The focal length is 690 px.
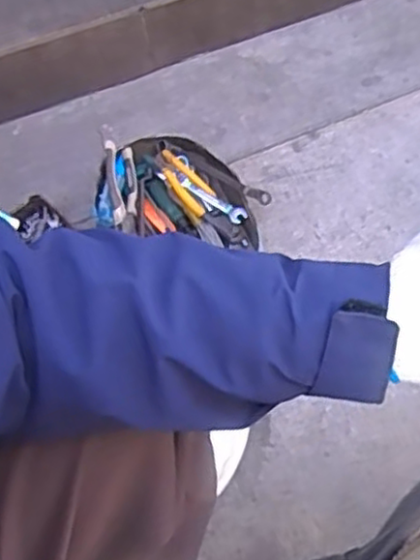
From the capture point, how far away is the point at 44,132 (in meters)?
1.257

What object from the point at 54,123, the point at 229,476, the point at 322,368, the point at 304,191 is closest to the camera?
the point at 322,368

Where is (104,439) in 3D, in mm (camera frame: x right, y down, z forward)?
(-66, 98, 454)

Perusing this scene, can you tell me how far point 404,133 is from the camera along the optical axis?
118.2 centimetres

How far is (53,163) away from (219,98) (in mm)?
321

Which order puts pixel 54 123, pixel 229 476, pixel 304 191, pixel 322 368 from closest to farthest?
pixel 322 368 → pixel 229 476 → pixel 304 191 → pixel 54 123

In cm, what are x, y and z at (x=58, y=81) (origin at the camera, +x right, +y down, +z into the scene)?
(-27.7, -36.1, 124.0)

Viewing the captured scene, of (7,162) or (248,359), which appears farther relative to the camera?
(7,162)

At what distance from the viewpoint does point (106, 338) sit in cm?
39.0

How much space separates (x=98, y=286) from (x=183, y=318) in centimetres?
5.1

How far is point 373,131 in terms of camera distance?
118.5 cm

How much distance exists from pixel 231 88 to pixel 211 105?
0.188 ft

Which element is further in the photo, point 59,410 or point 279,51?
point 279,51

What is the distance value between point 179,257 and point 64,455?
0.482ft

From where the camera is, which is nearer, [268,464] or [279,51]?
[268,464]

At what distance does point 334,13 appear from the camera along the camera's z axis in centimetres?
132.8

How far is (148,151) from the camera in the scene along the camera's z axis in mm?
1134

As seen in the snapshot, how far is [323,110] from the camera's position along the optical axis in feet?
3.998

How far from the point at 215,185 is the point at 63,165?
0.272 m

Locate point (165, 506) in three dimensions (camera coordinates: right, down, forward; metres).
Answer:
(-0.029, 0.154, 0.504)

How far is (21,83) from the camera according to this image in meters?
1.207

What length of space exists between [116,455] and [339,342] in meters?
0.179

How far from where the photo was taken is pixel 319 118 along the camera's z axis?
3.971 feet
